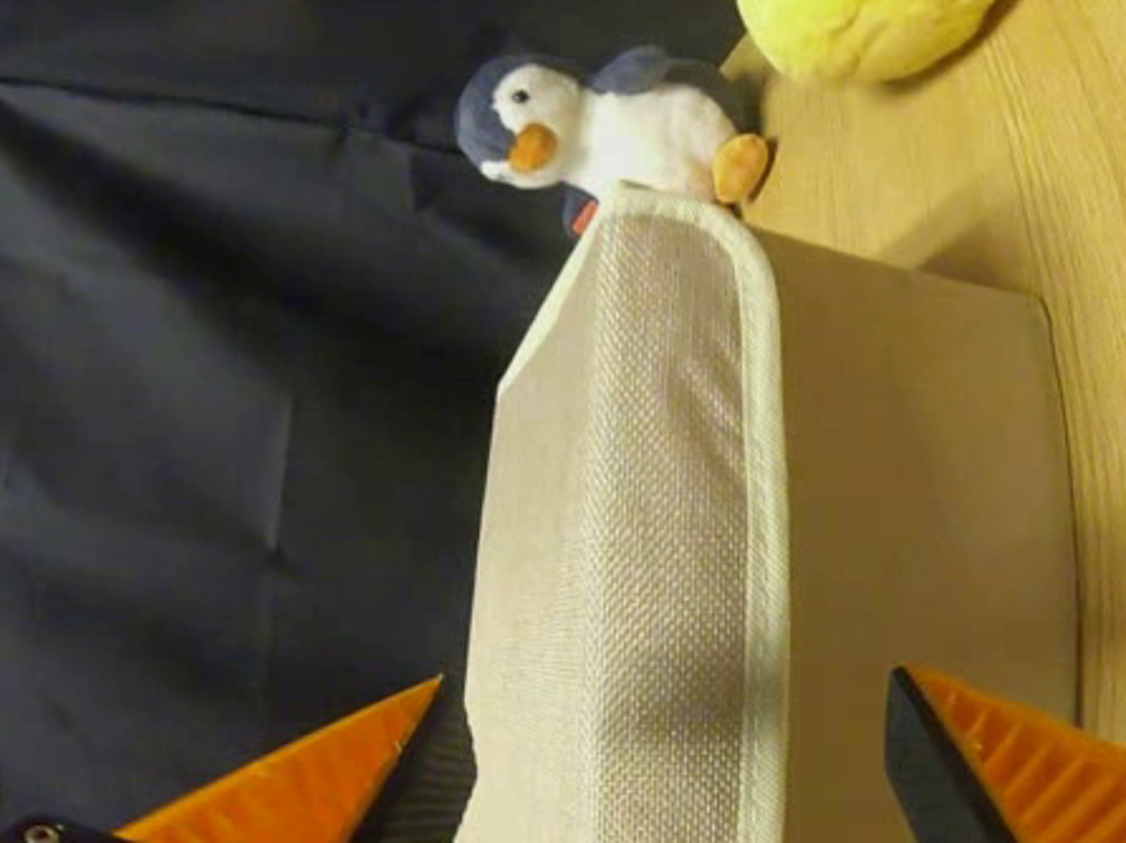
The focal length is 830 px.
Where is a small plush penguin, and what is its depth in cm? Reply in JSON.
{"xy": [634, 124], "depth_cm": 54.6}
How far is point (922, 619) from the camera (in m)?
0.21
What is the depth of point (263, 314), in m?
0.95
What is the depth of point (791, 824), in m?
0.17
